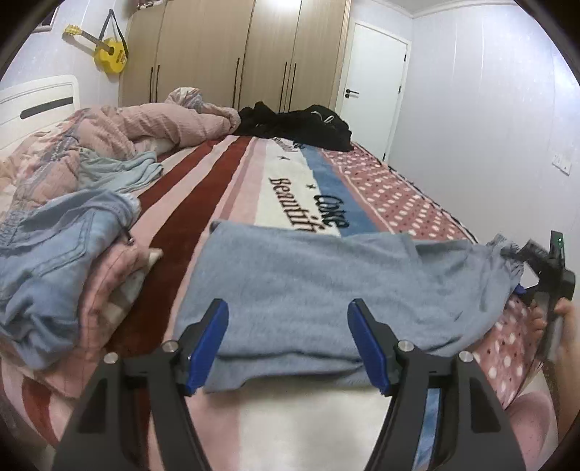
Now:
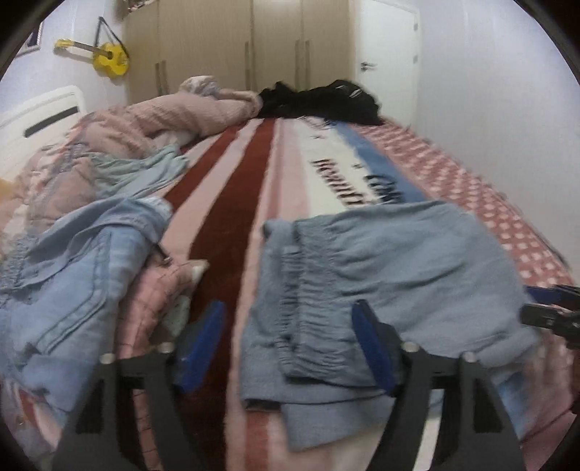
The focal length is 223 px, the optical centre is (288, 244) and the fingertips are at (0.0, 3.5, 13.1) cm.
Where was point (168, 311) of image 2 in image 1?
[126, 280]
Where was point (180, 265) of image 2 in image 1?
[140, 246]
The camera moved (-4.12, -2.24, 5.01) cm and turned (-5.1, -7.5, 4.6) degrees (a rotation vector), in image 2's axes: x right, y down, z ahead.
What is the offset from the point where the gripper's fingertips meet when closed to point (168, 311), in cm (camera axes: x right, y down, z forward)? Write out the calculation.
Match in image 1: (126, 280)
Lens distortion: too large to triangulate
Estimated depth ≈ 15.7 cm
Right of the camera ≈ -9.8 cm
Down from the camera ≈ 5.5 cm
Offset = (right, down, depth) - fingertips = (-9.8, 5.5, 15.7) - (0.0, 3.5, 13.1) = (-9.8, 2.0, 2.6) cm
Is that point where the fingertips would close? no
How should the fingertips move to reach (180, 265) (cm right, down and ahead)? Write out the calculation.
Match in image 1: (140, 246)
Lens distortion: large, but it mostly cancels out here
With the camera's turn undone = (140, 246) rotated by (5.1, 7.5, -4.6) degrees = (179, 237)
Shift in y = 237 - 265 = -28 px
Pixels from centre = 237 - 244 = -7 px
Depth = (focal length * move down - pixels from centre * move ahead) / shift = (223 * (-2.24) - (-7) * 5.01) / (-28) = (-499.52 - (-35.07)) / (-28) = -464.45 / (-28) = 16.6 cm
Right of the camera ≈ -8.8 cm
Down from the camera ≈ 1.7 cm
Offset = (right, down, depth) - fingertips = (-8.8, 1.7, 16.6) - (0.0, 3.5, 13.1) = (-8.8, -1.8, 3.5) cm
Is that point where the fingertips would close? no
